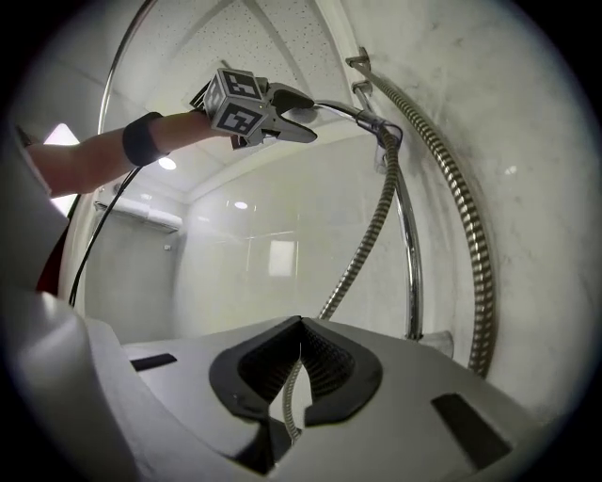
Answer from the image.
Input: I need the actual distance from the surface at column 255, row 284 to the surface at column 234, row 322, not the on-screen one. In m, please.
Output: About 0.215 metres
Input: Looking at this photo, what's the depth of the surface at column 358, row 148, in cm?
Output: About 48.1 centimetres
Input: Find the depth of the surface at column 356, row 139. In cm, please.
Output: About 49.4 centimetres
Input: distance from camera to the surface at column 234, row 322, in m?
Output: About 0.549 metres
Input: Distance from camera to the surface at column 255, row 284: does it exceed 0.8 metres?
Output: No
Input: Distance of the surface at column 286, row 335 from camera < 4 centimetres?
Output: No
